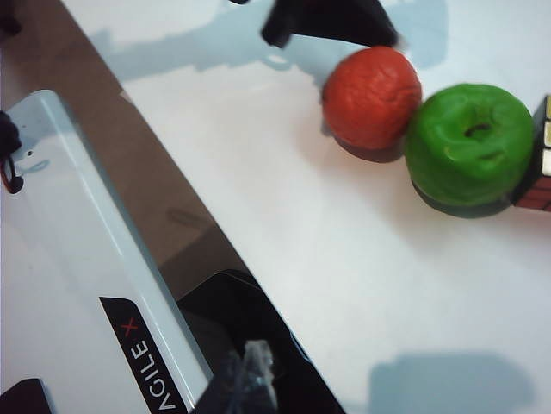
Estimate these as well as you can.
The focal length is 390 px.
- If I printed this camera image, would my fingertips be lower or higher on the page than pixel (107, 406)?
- Higher.
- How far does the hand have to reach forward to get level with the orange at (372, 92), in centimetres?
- About 21.0 cm.
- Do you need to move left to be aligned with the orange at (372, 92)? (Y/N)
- N.
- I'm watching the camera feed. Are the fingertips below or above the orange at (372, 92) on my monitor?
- Below.
